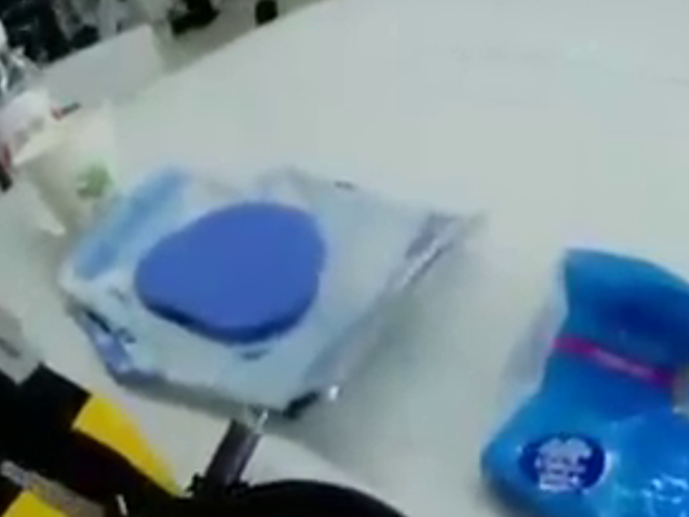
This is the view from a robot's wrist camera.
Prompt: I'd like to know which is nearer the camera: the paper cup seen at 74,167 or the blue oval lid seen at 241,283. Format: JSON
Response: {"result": "blue oval lid"}

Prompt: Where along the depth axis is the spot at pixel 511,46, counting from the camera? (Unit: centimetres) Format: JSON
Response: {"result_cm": 42.1}

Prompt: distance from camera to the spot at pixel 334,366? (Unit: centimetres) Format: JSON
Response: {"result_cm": 15.8}

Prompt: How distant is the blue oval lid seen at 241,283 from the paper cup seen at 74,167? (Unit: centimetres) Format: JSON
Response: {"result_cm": 15.4}

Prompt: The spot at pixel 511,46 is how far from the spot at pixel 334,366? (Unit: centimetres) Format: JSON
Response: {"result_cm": 36.8}

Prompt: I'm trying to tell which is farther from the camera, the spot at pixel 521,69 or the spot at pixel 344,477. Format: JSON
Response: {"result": "spot at pixel 521,69"}

